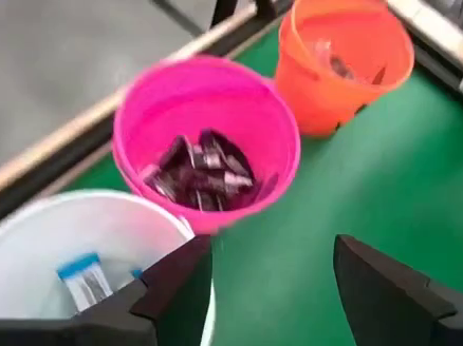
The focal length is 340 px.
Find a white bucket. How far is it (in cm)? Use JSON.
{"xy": [5, 285], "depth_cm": 21.6}
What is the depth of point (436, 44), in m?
0.573
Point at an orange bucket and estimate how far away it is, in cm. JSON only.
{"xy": [355, 24], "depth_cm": 42.3}
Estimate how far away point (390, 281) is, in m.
0.073
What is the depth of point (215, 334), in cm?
31.7
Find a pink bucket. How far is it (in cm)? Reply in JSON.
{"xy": [196, 94], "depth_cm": 32.4}
